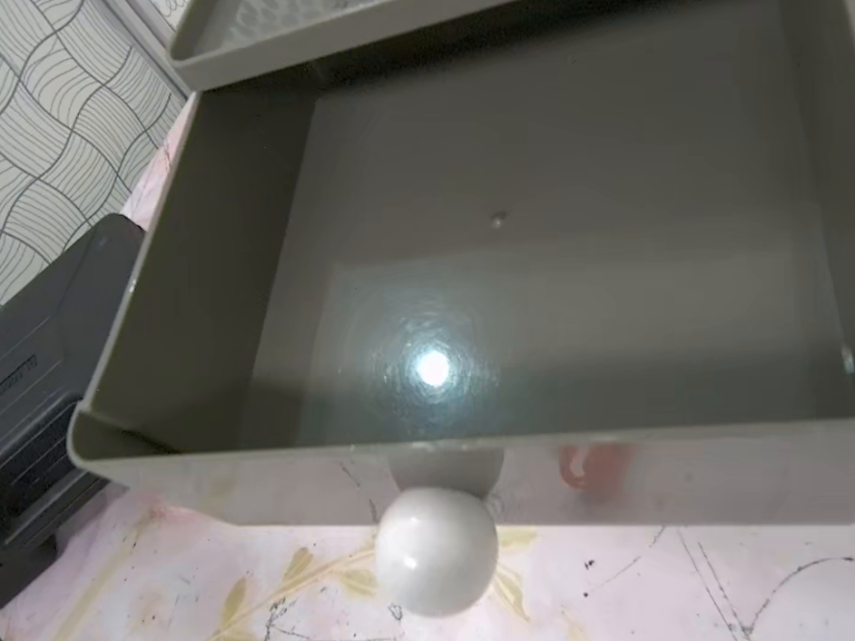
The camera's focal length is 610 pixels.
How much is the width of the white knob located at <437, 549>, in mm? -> Just about 28 mm.
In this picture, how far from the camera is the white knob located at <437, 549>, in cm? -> Somewhere near 13.3 cm.
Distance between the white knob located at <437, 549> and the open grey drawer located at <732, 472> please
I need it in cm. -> It's about 6.2 cm.
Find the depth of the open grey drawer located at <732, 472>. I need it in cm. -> About 11.5 cm.
